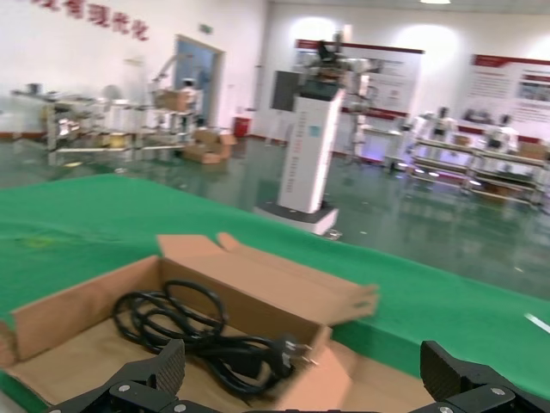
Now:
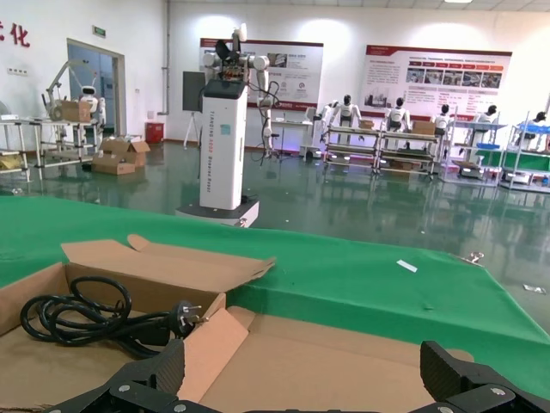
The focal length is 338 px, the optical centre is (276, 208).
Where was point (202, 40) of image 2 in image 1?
[298, 41]
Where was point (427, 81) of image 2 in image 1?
[542, 98]
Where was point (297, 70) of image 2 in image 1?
[392, 76]
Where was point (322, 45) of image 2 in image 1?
[423, 52]
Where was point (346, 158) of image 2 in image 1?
[433, 174]
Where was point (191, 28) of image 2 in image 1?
[289, 29]
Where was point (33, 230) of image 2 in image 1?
[130, 212]
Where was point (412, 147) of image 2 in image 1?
[513, 171]
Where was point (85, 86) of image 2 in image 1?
[186, 78]
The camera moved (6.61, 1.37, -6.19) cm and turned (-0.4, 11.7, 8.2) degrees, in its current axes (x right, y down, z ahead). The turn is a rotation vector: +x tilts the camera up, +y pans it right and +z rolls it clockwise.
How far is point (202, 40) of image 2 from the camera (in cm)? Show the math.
Same point in image 1: (298, 41)
Lens distortion: small
With the camera's turn undone = (298, 41) rotated by (0.4, -11.7, -8.2) degrees = (204, 39)
Disparity in x = 204 - 202 = 2 px, too small to triangulate
Depth ≈ 643.1 cm
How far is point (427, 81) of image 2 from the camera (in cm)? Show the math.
Same point in image 1: (542, 98)
Lens distortion: small
With the camera's turn undone = (542, 98) rotated by (0.4, -11.7, -8.2) degrees = (430, 81)
Disparity in x = 430 - 427 = 3 px, too small to triangulate
Depth ≈ 589.7 cm
